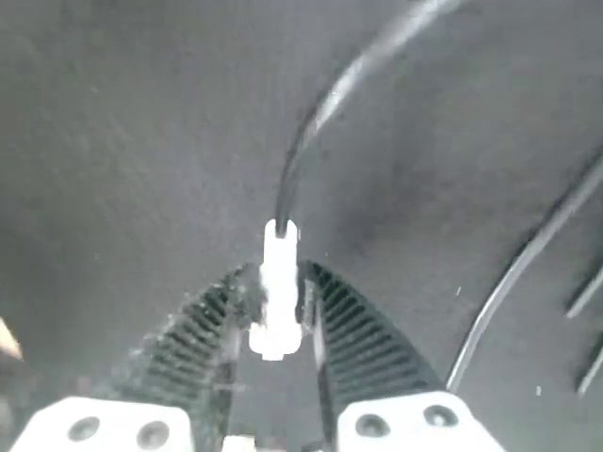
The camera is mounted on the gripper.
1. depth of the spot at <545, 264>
about 164 millimeters
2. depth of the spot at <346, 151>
about 141 millimeters
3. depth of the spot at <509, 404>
about 215 millimeters
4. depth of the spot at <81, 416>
about 74 millimeters
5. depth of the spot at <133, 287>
about 185 millimeters
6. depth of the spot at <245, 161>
about 146 millimeters
